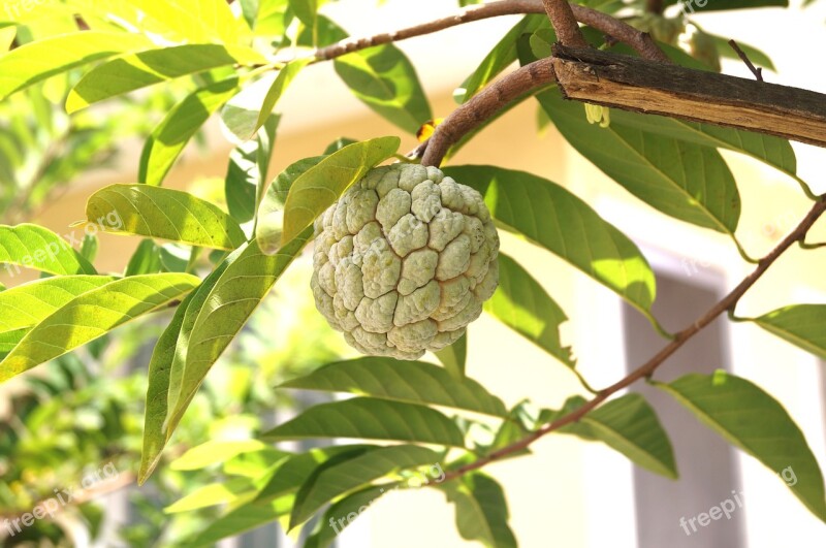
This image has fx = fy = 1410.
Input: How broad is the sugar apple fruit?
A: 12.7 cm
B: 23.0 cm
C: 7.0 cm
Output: C
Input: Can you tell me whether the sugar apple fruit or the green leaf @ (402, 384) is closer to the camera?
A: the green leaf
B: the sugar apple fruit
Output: B
